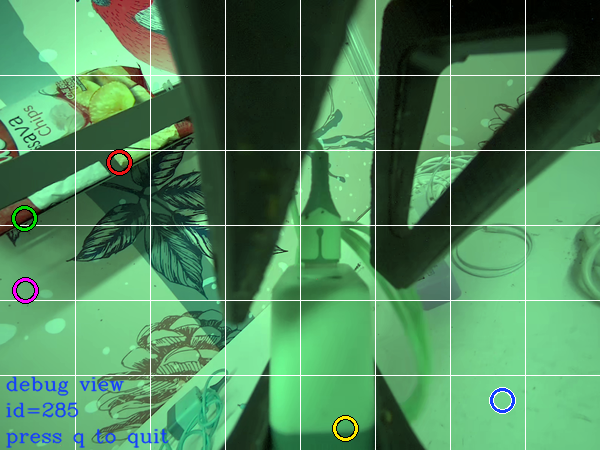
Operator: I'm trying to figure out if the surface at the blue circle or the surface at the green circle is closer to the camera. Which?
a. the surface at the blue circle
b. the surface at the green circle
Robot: a
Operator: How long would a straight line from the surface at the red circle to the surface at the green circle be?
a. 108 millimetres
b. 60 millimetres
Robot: a
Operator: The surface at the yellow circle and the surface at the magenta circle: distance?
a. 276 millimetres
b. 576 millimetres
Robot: b
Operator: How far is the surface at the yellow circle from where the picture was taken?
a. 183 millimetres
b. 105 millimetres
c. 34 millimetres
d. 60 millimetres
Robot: d
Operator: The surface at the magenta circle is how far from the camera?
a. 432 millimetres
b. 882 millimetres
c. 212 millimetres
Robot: a
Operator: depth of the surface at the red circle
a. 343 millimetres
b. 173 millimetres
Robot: a
